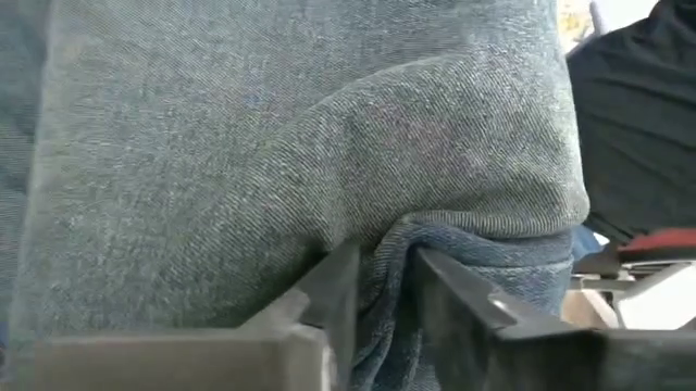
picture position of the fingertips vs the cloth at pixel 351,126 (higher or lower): Lower.
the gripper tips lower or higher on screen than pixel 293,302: Higher.
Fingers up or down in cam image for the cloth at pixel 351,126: Up.
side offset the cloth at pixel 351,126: Left by 1.0 centimetres.
